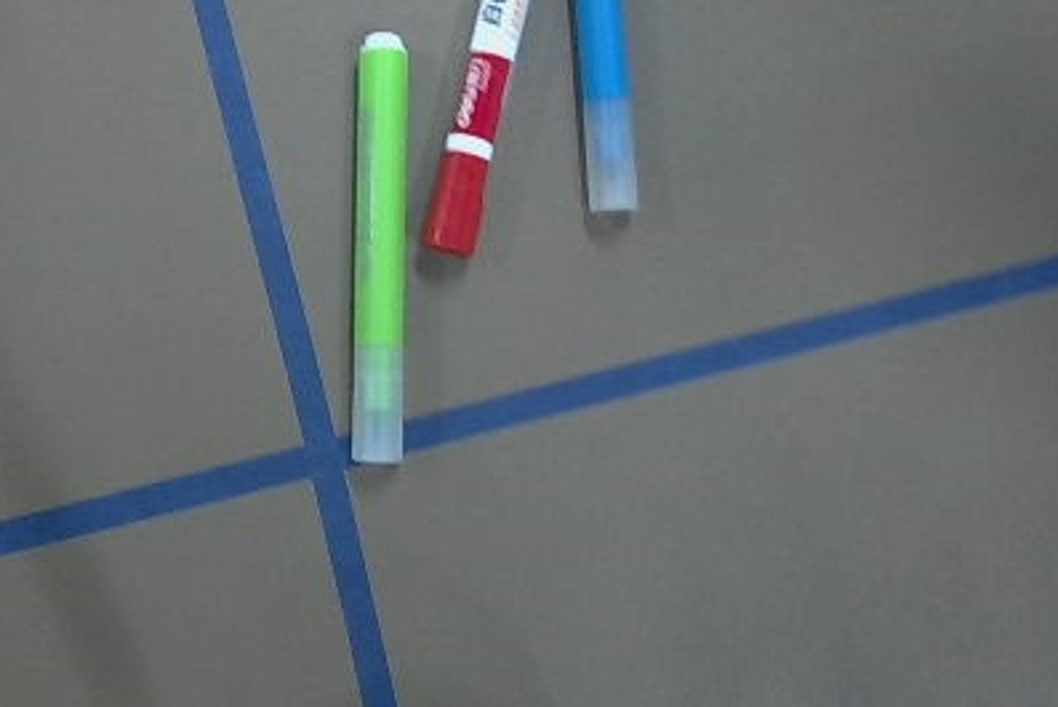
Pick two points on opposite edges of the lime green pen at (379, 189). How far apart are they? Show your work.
Physical span ≈ 13.4 cm
Edges: (376, 463), (382, 33)
Span in the image = √((382 - 376)² + (463 - 33)²) = 430 px
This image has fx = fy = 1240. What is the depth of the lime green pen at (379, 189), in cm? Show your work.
Depth = focal length × physical span / span in the image = 1240 × 13.4 / 430 = 38.6 cm
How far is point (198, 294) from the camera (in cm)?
38.7
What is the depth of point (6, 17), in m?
0.394
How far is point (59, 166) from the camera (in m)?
0.389
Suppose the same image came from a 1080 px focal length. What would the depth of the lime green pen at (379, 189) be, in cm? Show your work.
Depth = focal length × physical span / span in the image = 1080 × 13.4 / 430 = 33.7 cm
